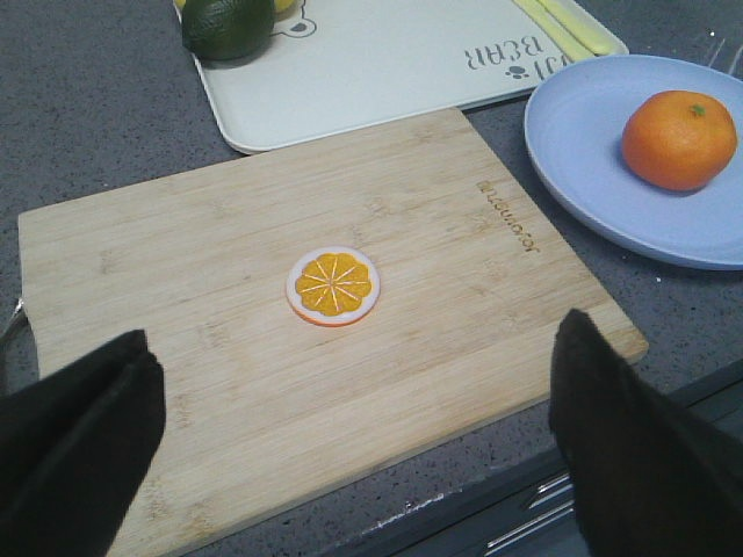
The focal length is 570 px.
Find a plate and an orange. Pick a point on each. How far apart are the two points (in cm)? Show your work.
Plate: at (578, 110), depth ~ 47.2 cm
Orange: at (679, 139), depth ~ 38.6 cm
Offset in the image plane ~ 5.5 cm
Depth offset = 47.2 - 38.6 = 8.6 cm
Straight-line distance = sqrt(offset in the image plane**2 + depth offset**2) = sqrt(5.5**2 + 8.6**2) = 10.2 cm
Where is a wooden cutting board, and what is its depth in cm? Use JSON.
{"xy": [287, 409], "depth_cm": 30.2}
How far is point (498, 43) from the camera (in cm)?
54.4
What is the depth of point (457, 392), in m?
0.312
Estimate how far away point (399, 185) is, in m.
0.409
